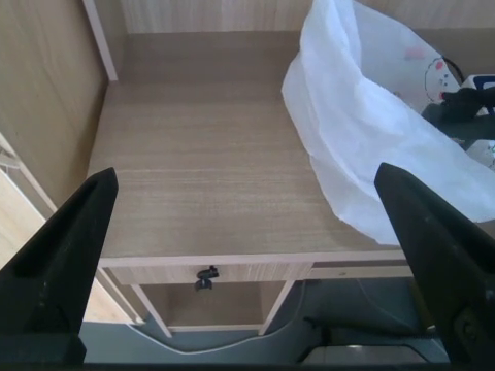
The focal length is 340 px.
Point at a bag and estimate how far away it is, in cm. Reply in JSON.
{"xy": [344, 55], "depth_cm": 39.7}
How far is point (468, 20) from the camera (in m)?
0.67
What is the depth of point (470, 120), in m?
0.39
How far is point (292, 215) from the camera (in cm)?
44.0
